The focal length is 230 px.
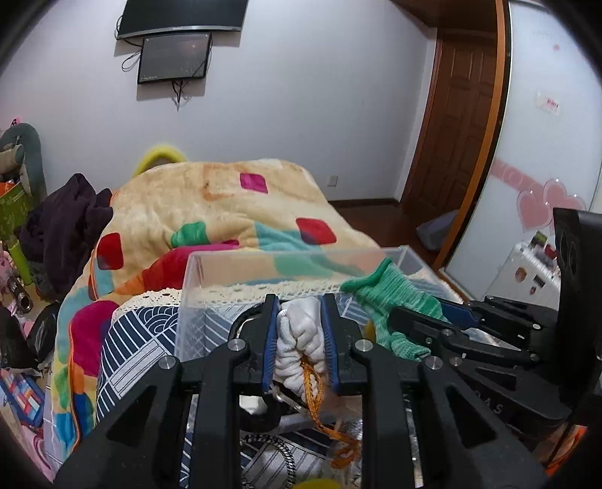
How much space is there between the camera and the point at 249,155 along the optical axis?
140.1cm

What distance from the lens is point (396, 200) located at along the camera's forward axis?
2.275 m

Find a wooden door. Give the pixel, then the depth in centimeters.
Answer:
(452, 124), 146.9 centimeters

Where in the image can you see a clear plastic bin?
(233, 263)

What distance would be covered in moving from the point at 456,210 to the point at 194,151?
1.935m

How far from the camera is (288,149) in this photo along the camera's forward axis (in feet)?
4.906

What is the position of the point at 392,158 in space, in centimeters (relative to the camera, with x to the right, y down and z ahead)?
(86.1, -80.6, 197.3)

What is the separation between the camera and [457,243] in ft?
3.789

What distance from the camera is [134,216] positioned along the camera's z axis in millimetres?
465

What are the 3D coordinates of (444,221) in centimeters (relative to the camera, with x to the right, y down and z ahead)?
(108.7, -16.5, 151.2)

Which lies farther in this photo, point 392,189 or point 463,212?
point 392,189

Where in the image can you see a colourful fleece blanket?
(211,203)

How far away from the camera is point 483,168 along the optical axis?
2.888 feet

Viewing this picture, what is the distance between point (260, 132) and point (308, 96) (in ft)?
1.335

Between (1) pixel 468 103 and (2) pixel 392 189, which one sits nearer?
(1) pixel 468 103

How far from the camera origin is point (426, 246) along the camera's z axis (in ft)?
5.333

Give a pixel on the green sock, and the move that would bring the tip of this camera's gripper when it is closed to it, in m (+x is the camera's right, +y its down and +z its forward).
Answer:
(384, 297), offset (0.060, 0.005, 0.028)

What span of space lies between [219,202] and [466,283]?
1.353 metres

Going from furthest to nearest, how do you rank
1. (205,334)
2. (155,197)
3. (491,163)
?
(491,163)
(155,197)
(205,334)

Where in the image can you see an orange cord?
(314, 391)

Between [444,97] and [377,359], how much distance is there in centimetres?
227.1

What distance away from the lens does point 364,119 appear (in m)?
1.603
